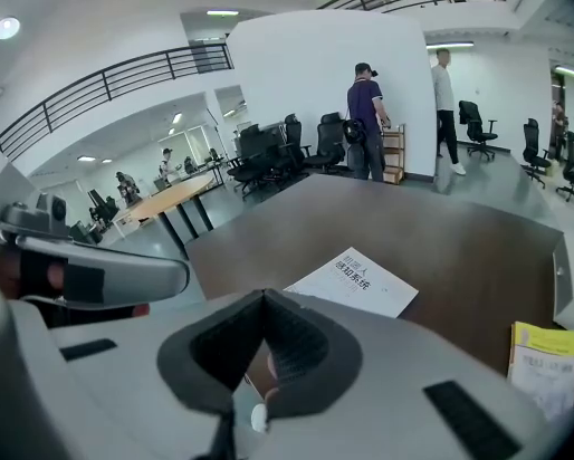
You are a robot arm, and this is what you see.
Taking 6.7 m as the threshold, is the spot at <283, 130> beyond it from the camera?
no
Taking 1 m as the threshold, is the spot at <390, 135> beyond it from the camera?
yes
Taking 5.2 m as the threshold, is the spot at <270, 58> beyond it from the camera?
no
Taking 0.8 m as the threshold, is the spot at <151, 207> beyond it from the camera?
yes
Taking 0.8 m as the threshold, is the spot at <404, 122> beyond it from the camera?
yes
